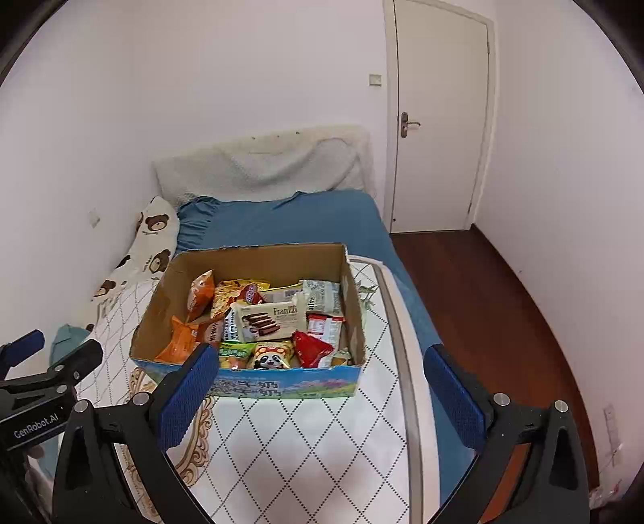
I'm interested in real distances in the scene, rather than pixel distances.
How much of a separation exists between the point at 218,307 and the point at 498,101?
1996 millimetres

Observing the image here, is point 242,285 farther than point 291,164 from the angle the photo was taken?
No

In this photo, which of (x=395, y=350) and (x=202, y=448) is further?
(x=395, y=350)

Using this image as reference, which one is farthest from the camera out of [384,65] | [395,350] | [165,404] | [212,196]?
[212,196]

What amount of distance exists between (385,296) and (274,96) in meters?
1.394

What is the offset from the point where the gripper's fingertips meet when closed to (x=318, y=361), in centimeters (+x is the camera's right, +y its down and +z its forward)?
(-0.5, 10.6, 24.4)

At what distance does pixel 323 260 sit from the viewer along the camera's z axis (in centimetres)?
47.7

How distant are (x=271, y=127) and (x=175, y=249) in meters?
0.951

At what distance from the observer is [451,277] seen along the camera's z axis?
153.6cm

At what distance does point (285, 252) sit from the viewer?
463 millimetres

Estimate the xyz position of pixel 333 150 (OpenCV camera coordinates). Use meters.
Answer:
(0.073, -0.751, 1.415)

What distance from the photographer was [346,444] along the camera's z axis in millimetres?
286

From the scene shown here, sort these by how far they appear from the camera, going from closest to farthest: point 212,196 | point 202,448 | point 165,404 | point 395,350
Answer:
1. point 165,404
2. point 202,448
3. point 395,350
4. point 212,196

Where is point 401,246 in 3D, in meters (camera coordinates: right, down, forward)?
(0.601, -0.182, 1.793)

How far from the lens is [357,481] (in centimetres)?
23.9

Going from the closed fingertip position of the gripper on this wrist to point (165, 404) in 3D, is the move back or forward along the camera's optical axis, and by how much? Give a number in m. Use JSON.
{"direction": "back", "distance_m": 0.068}

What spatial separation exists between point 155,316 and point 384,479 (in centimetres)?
44.6

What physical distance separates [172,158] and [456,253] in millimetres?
2194

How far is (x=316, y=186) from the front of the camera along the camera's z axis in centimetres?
155.2

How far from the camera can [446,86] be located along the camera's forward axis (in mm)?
1112

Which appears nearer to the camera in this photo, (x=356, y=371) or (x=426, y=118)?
(x=356, y=371)

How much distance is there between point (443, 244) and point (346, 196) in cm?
89.2

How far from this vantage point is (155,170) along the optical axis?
1.368 metres

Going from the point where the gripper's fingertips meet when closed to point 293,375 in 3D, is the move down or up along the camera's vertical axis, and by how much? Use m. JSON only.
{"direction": "down", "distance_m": 0.090}

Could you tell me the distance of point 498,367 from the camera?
1.021m

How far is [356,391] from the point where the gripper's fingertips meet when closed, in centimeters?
25.3

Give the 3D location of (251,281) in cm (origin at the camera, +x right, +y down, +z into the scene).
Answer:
(-14.5, 2.3, 49.9)
